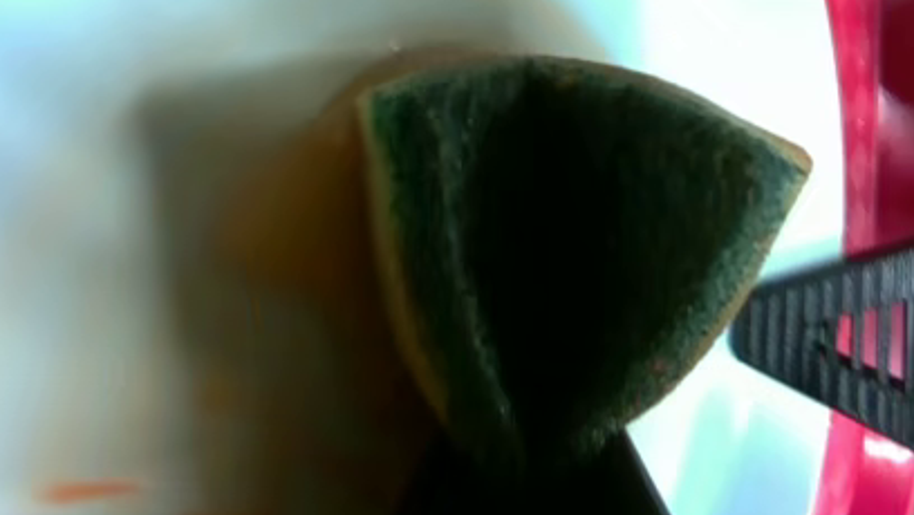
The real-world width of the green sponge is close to 4.1 centimetres.
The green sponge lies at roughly 8.0 centimetres from the camera.
